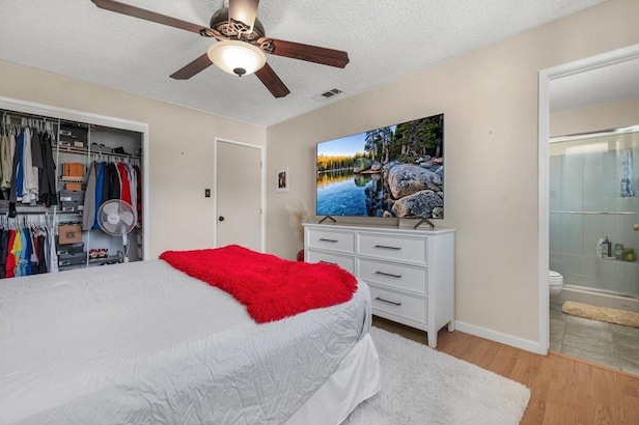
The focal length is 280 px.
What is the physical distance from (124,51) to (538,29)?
323cm

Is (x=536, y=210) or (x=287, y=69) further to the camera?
(x=287, y=69)

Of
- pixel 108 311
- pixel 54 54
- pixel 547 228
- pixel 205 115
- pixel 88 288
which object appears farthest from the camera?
pixel 205 115

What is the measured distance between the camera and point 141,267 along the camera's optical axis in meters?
1.81

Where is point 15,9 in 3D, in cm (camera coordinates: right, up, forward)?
(-201, 134, 185)

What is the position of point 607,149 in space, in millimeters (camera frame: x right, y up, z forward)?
(3306, 721, 3174)

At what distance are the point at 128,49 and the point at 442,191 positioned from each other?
2.86m

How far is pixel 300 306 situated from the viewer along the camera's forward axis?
113 cm

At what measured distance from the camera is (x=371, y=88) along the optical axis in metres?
2.99

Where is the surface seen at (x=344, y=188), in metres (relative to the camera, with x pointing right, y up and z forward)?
(0.29, 0.27, 3.12)

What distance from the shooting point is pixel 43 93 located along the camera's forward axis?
267cm

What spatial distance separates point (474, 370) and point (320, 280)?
1262 millimetres

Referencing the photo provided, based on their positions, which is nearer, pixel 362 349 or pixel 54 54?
pixel 362 349

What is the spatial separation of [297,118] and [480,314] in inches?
124

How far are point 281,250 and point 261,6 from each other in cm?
302

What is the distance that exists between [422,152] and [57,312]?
252 cm

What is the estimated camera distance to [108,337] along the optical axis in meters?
0.87

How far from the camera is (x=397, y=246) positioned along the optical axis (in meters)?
2.25

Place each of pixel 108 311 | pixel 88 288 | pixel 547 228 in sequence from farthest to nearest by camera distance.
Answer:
pixel 547 228 > pixel 88 288 > pixel 108 311

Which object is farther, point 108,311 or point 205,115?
point 205,115

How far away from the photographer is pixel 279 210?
418cm

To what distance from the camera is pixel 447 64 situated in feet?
8.01

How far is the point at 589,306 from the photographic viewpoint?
116 inches
